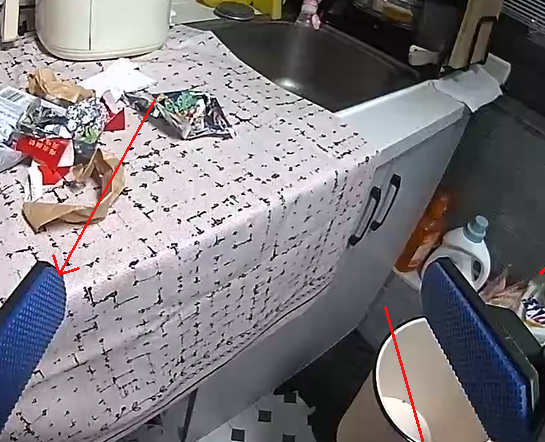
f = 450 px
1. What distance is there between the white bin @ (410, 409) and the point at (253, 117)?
About 61.7 cm
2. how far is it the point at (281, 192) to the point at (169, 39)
About 38.1 cm
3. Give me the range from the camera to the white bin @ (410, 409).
About 78.4 cm
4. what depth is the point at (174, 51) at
About 65.5 cm
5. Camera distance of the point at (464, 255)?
About 105.9 cm
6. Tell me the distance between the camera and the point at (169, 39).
About 67.9 cm
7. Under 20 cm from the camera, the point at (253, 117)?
Nope
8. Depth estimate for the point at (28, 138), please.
About 37.7 cm
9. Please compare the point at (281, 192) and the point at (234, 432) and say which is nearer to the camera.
The point at (281, 192)
